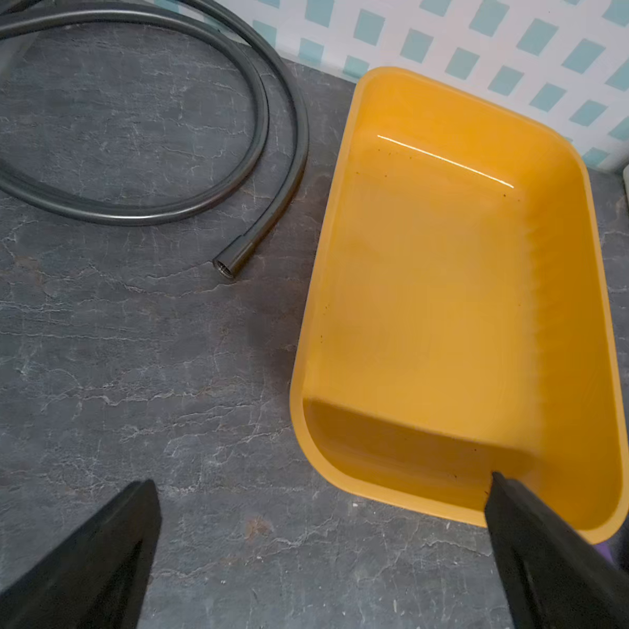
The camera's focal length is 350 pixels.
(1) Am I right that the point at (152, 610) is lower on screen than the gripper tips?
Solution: yes
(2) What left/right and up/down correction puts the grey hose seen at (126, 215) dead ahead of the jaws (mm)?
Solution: left 154 mm, up 20 mm
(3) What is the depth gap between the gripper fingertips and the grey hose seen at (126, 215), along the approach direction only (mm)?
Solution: around 222 mm
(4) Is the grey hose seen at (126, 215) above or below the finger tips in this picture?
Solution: above
